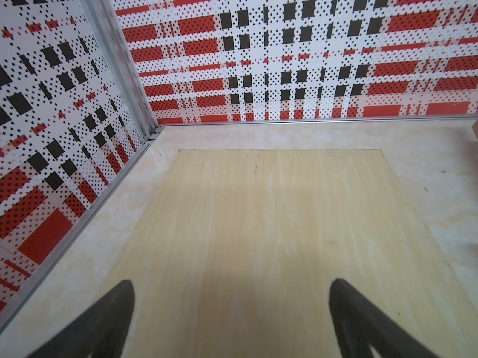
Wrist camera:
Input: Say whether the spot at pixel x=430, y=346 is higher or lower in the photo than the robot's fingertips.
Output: lower
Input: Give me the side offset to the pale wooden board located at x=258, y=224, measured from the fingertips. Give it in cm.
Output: 3.3 right
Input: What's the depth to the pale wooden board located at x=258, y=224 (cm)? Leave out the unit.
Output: 23.4
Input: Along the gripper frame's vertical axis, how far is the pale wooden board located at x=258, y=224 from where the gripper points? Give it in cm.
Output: 6.4 down
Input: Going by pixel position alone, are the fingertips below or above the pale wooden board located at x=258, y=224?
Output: below
